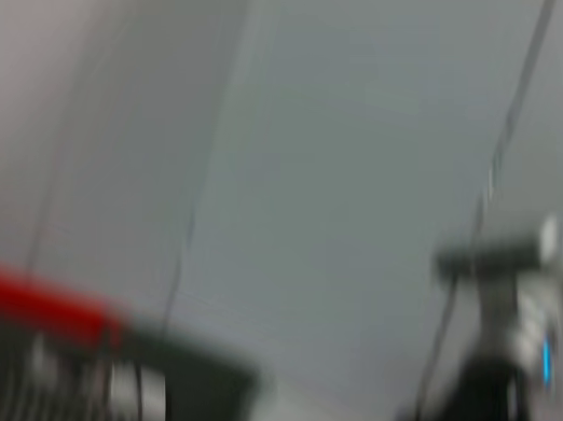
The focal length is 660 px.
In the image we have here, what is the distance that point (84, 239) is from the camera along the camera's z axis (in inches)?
27.69

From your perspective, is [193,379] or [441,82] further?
[441,82]

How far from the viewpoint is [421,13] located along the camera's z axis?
887 millimetres

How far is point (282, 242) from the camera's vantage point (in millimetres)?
953

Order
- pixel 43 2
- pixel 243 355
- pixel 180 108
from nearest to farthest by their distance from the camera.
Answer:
pixel 43 2 → pixel 180 108 → pixel 243 355

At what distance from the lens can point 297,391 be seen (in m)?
0.863

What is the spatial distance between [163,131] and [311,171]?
23.1 centimetres

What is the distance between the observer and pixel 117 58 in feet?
2.167

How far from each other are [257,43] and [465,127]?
0.315m

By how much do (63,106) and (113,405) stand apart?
0.953 feet

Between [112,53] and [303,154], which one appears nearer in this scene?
[112,53]

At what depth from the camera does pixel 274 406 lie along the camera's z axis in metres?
0.794

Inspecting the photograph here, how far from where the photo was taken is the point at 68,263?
26.97 inches

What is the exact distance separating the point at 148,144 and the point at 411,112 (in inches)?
14.11

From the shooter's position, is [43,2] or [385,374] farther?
[385,374]

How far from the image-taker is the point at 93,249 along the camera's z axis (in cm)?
72.8

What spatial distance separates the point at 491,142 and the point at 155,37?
449mm

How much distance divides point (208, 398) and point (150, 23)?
0.444m

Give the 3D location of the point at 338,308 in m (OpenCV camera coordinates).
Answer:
(0.080, 0.139, 0.932)

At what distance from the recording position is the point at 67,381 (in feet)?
1.463

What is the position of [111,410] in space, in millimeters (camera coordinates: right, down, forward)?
(-112, 133, 436)

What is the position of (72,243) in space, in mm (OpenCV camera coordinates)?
(-217, 35, 683)

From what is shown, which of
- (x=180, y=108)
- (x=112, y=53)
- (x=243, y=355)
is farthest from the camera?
(x=243, y=355)
